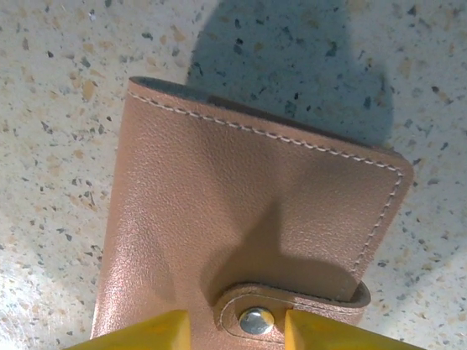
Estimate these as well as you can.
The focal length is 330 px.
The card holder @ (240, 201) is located 0.038 meters from the end effector's fingertips.
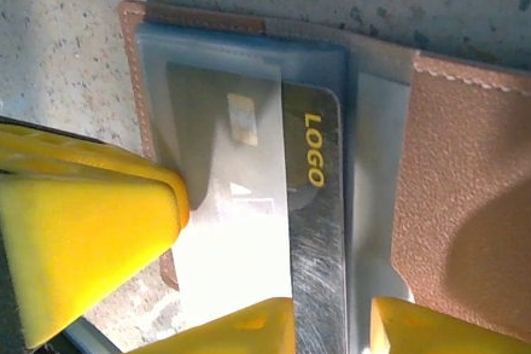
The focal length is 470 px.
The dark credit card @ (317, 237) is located 0.019 meters from the end effector's fingertips.
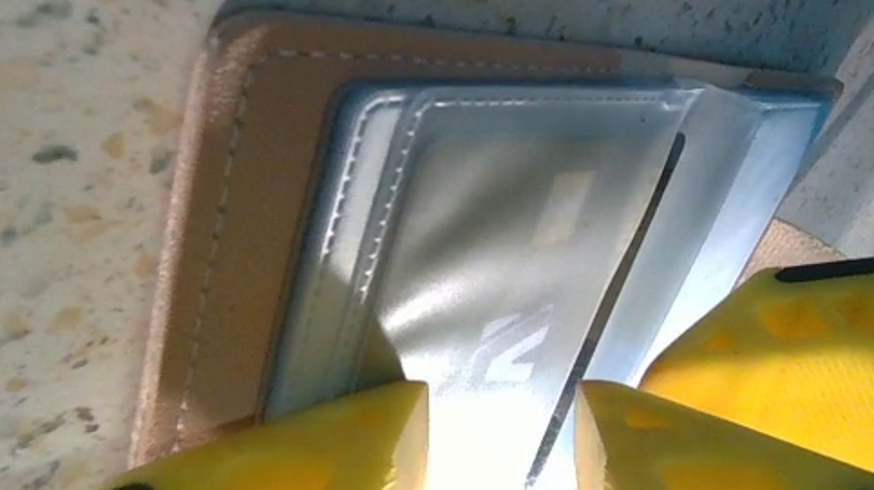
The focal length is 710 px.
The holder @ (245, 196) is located 0.047 meters from the end effector's fingertips.
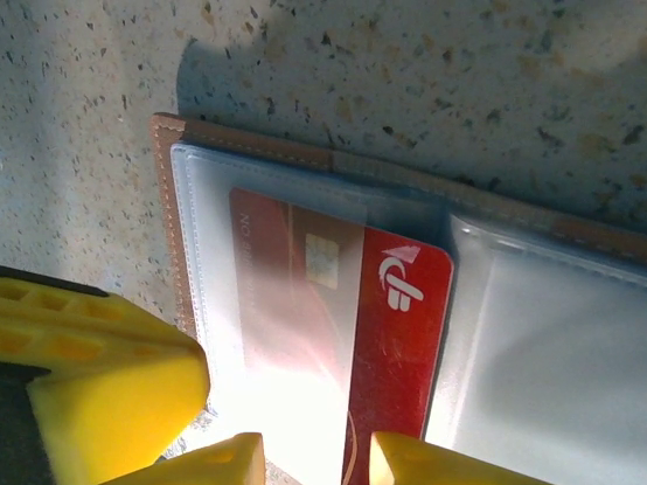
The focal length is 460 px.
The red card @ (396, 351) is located 0.027 meters from the end effector's fingertips.
